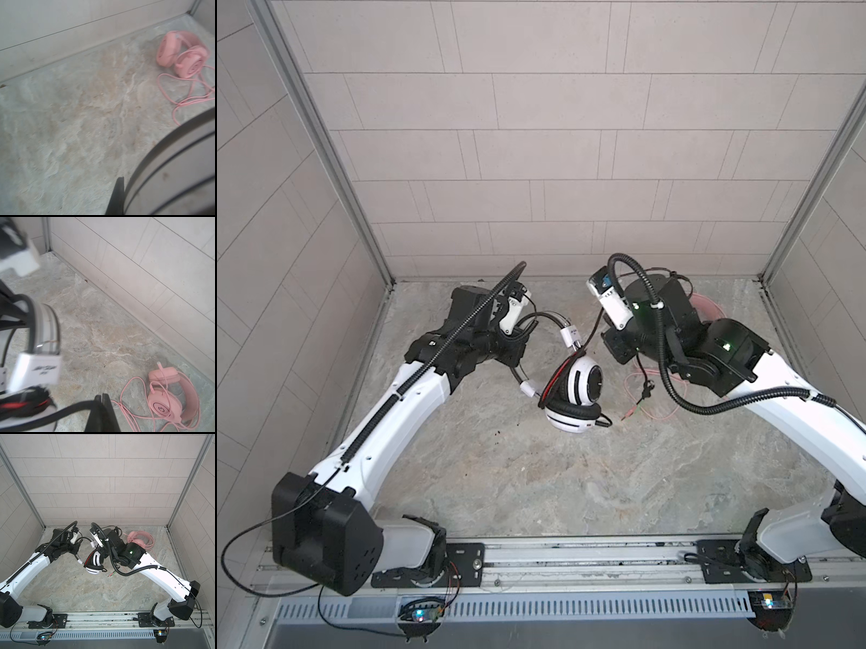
Q: how far is it the point at [84, 66] to the point at [14, 199]
I need it in centimetres.
A: 38.8 cm
Q: Depth-wise, which is further back, the point at [187, 71] or the point at [84, 66]?
A: the point at [84, 66]
Q: From the camera, how far is the point at [194, 24], in centimetres?
A: 55.2 cm
Q: Quick one: the point at [14, 199] nearer the lens than the point at [212, 82]? Write 1 for yes and 0 for no.
A: 1
Q: What depth would a depth sensor at the camera report for the point at [141, 81], in centimetres?
A: 41.9 cm
Q: Find the depth of the point at [89, 95]. I need it in centimetres.
A: 40.0 cm
Q: Report the point-to-point distance between the point at [212, 82] and the point at [194, 24]. I need it in centimetres.
A: 32.3 cm
